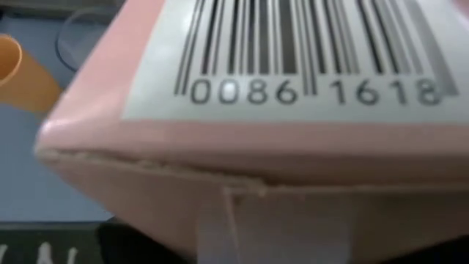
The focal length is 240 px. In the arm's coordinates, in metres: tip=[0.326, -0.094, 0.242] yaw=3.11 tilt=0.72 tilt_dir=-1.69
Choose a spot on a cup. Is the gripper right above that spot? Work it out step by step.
Cup: at (30, 89)
Where the gripper would land: (258, 176)
Error right in the image ~ -0.273 m
Error up in the image ~ 0.149 m
Image right, in the arm's axes = (cos(yaw), sin(yaw)) = (cos(3.11), sin(3.11)) = (-1.000, 0.032)
Image up, in the arm's axes = (-sin(yaw), cos(yaw)) = (-0.032, -1.000)
Move = error right * image right + error up * image up = -0.273 * (-1.000, 0.032) + 0.149 * (-0.032, -1.000) = (0.268, -0.158) m
Goal = tip + move = (0.326, -0.094) + (0.268, -0.158) = (0.594, -0.252) m
Distance to move = sqrt(0.268**2 + (-0.158)**2) = 0.311 m
Lined up (within 0.02 m)? 0.311 >= 0.02, so no
